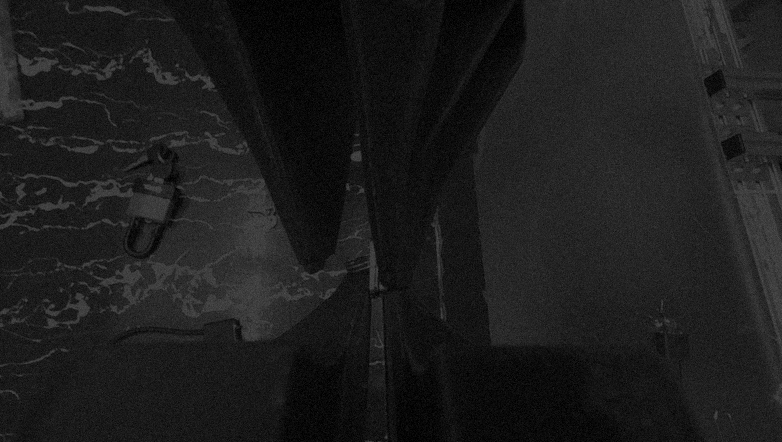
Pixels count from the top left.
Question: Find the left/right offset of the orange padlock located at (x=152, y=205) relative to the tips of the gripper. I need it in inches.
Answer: left 9.7 inches

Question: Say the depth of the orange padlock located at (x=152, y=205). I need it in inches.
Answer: 16.8 inches

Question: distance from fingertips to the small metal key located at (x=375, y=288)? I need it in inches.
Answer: 1.3 inches

